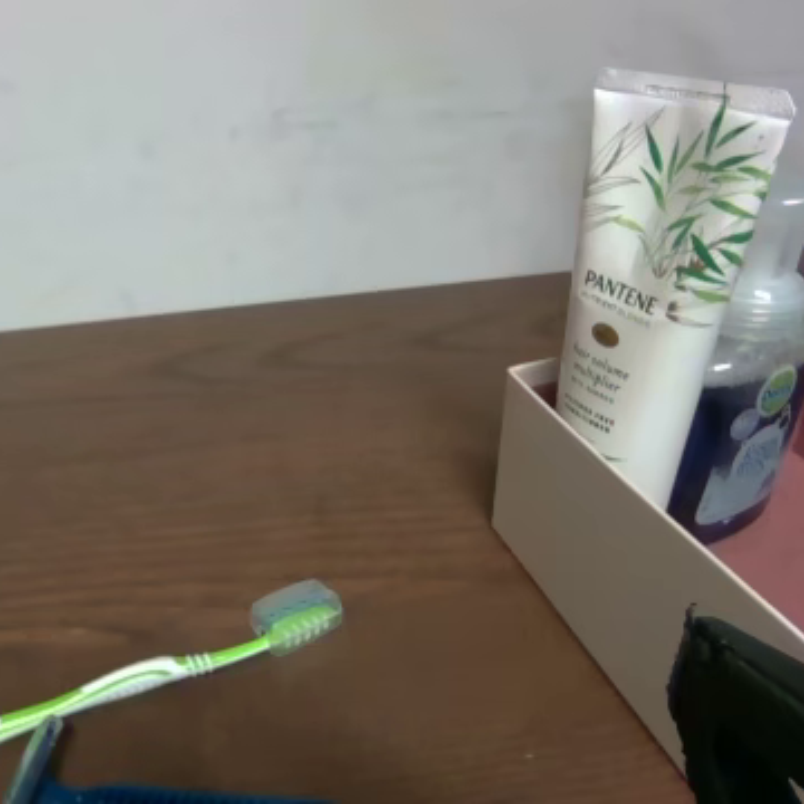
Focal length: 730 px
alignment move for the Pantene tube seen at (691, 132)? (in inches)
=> right by 5.0 inches and up by 1.9 inches
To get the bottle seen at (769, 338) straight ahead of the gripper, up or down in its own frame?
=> down
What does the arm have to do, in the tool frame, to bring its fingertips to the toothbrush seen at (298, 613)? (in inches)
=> left by 0.2 inches, down by 5.9 inches and forward by 6.9 inches
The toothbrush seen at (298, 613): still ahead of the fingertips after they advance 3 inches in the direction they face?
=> yes
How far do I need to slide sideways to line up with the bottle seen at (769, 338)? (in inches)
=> right by 7.6 inches
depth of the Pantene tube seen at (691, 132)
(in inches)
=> approximately 9.6 inches
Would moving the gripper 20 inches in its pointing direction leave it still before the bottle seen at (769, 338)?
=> no
